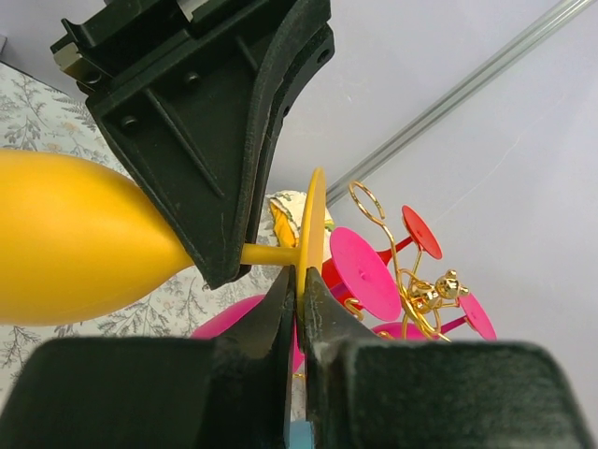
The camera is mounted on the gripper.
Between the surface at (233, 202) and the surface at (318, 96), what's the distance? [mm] 675 millimetres
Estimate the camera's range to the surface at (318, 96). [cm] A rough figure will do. 76 centimetres
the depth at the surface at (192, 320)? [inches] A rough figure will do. 20 inches
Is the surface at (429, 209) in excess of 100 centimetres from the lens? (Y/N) N
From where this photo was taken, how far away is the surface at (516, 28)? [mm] 736 millimetres
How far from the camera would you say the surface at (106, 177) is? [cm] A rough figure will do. 15 centimetres
